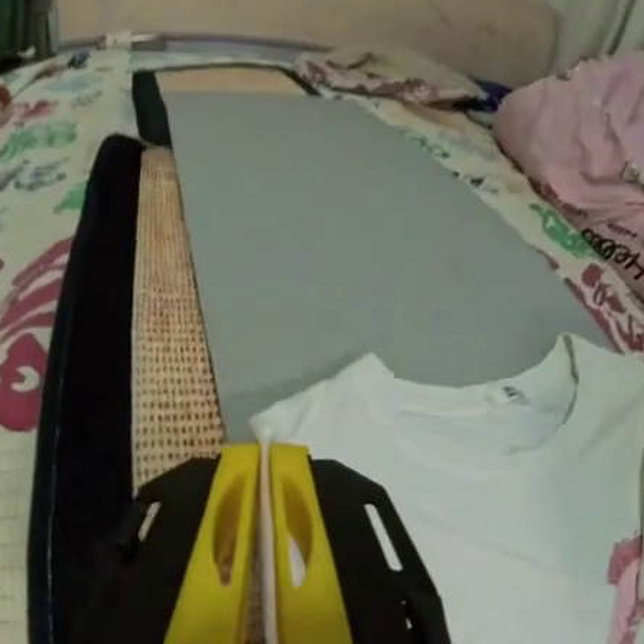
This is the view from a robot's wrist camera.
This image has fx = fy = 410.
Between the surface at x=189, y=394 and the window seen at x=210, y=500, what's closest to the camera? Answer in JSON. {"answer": null}
